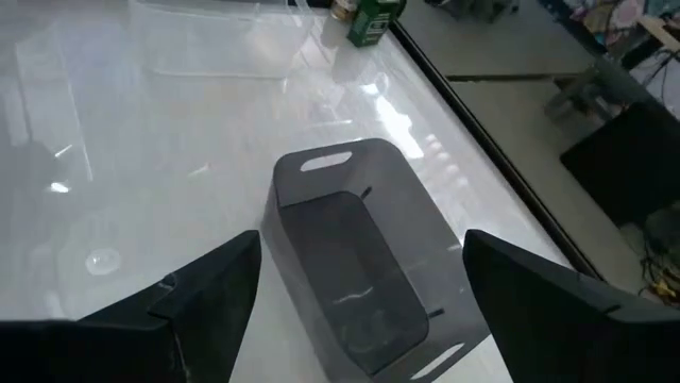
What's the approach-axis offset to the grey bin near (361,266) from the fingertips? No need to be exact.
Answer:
Approximately 21 centimetres.
